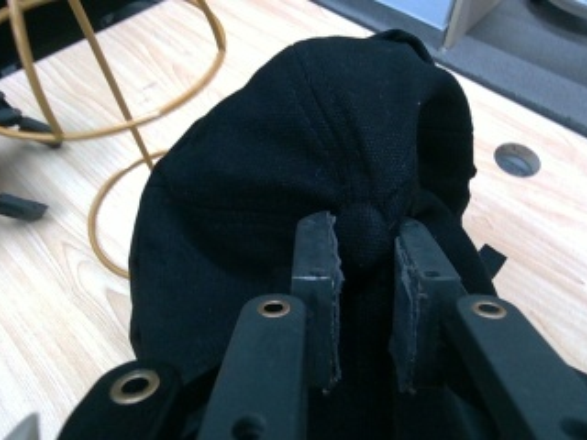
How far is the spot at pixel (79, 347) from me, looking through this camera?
33.2 cm
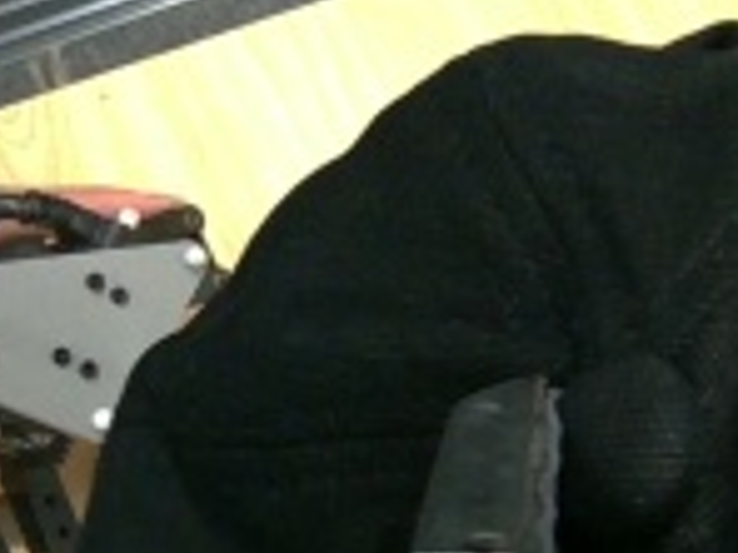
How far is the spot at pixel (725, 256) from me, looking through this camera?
12.1 cm
